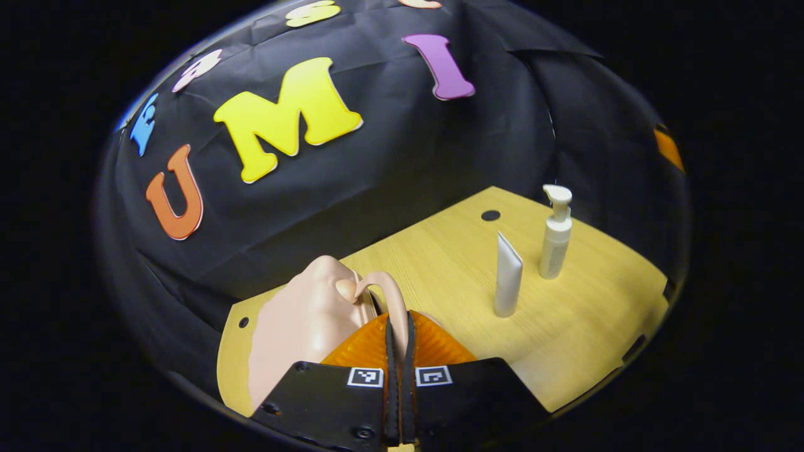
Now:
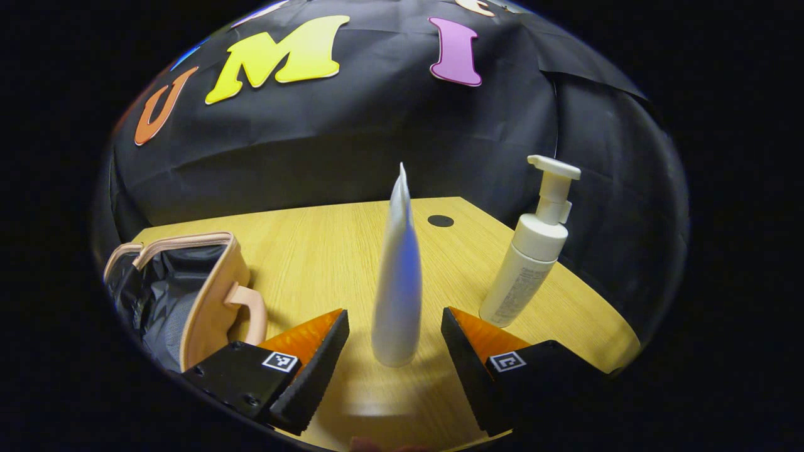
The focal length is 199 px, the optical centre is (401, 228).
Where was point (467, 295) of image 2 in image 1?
[528, 265]
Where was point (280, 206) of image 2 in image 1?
[367, 241]
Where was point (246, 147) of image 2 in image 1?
[317, 208]
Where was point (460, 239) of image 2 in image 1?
[509, 226]
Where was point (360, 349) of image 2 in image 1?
[492, 310]
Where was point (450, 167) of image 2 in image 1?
[479, 168]
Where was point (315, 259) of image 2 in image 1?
[433, 271]
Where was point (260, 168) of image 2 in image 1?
[340, 220]
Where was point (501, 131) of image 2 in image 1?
[504, 124]
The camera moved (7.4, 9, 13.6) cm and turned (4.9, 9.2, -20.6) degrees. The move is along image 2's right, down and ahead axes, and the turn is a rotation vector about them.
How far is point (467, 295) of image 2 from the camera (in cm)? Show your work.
Match in image 1: (528, 265)
Lens distortion: too large to triangulate
Depth ≈ 20.4 cm
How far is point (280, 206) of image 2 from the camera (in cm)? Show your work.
Match in image 1: (367, 241)
Lens distortion: too large to triangulate
Depth ≈ 38.0 cm
